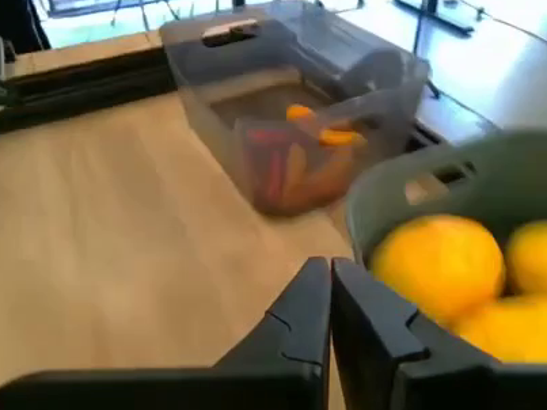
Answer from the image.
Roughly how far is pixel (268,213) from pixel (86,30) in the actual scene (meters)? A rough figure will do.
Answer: 2.91m
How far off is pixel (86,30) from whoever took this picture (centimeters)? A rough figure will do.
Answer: 275cm
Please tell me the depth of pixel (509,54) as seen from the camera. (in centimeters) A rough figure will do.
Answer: 243cm
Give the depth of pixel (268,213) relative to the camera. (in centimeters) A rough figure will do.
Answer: 31cm
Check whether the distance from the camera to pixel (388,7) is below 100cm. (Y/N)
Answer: N
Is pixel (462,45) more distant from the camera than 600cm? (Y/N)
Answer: N
